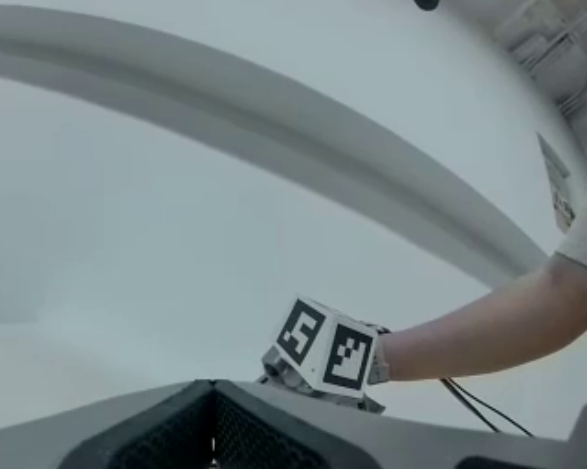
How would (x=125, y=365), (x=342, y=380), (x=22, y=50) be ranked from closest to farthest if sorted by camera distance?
1. (x=342, y=380)
2. (x=125, y=365)
3. (x=22, y=50)

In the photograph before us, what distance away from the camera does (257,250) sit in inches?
25.38

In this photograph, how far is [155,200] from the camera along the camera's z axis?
0.570m

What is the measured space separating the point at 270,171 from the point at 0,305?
0.723 m

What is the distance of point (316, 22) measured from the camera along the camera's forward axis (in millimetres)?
704

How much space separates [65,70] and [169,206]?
54.7cm

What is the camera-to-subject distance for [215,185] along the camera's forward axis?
64.4 cm

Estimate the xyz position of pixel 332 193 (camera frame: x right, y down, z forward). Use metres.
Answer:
(0.110, -0.113, 0.781)

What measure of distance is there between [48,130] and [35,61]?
301 mm

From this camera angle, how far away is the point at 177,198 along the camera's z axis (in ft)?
1.949

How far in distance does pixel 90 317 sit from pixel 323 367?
0.487 metres

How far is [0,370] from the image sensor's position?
165 mm

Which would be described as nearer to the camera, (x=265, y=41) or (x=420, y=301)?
(x=265, y=41)

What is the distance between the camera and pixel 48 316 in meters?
0.404

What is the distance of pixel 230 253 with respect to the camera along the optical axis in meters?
0.613

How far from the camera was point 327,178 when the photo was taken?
788mm

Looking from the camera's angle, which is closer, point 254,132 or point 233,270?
point 233,270

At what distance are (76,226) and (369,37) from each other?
955 mm

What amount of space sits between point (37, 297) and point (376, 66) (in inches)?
40.47

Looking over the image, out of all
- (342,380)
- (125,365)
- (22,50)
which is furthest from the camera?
(22,50)

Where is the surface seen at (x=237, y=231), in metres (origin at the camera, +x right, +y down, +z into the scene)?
(-0.128, -0.007, 0.635)

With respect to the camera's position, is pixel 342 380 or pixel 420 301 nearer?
pixel 342 380

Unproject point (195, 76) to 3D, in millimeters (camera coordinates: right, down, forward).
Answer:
(-235, -424, 643)
